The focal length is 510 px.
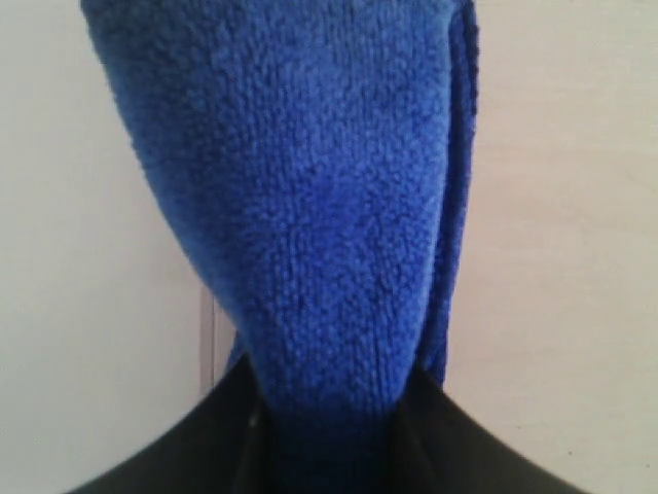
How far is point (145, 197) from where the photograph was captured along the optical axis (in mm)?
142

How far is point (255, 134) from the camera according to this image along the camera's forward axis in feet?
0.244

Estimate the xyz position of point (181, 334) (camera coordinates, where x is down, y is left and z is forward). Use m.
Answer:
(0.032, 0.043, 0.150)

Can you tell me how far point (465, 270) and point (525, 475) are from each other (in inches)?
3.58

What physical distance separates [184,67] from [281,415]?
2.25 inches

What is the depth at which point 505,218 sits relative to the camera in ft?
0.485

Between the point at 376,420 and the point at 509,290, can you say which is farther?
the point at 509,290

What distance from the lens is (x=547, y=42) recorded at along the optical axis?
5.46 inches

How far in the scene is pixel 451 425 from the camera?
75 millimetres

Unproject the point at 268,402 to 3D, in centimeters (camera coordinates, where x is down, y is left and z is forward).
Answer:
(3.0, 1.0, 8.5)

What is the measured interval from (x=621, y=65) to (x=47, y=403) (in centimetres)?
19.1

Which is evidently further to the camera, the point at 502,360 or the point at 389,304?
the point at 502,360

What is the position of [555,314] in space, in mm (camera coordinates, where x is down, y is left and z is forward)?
(27, -69, 154)

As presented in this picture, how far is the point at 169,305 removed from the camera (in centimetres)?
14.8

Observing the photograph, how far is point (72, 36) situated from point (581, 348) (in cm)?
17.0

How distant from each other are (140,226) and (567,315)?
128 millimetres

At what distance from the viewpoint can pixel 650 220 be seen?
0.149m

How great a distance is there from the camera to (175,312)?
149mm

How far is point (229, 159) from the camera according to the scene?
0.075 meters

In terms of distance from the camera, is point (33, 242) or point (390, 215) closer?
point (390, 215)

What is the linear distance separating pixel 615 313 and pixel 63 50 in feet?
0.568
